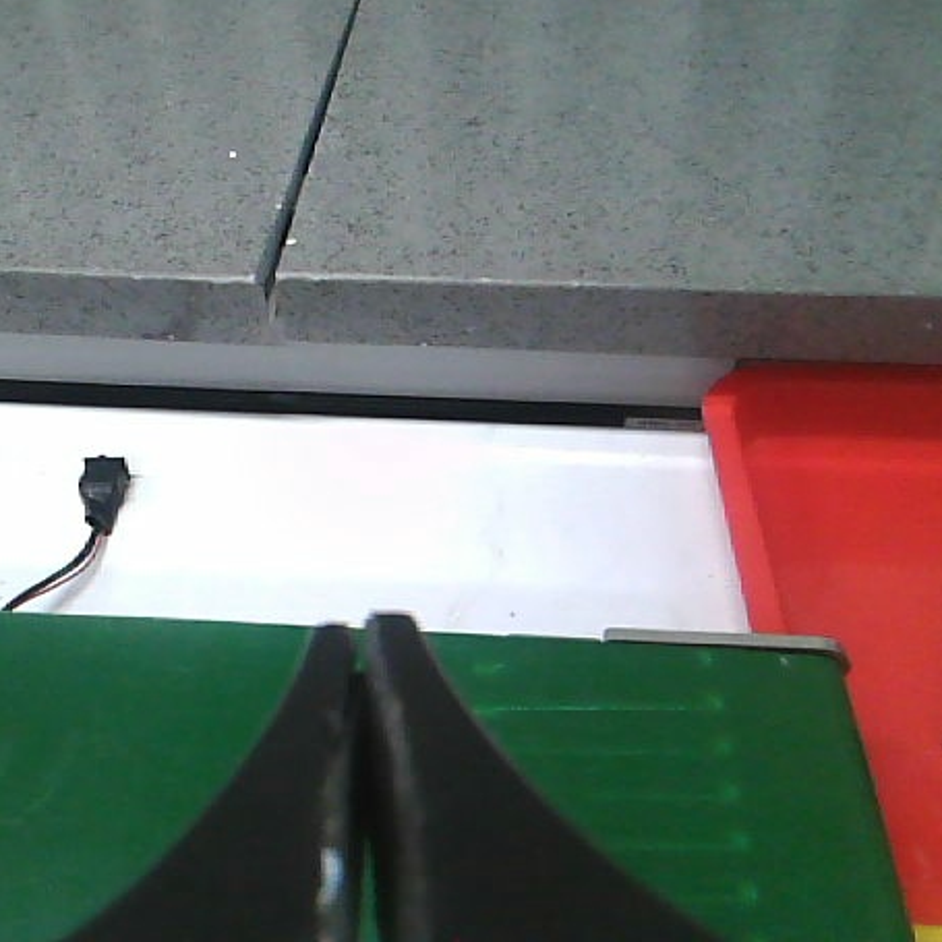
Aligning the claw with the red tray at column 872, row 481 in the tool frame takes 9 inches to the right and 5 inches down.
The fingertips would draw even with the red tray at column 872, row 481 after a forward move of 14 inches.
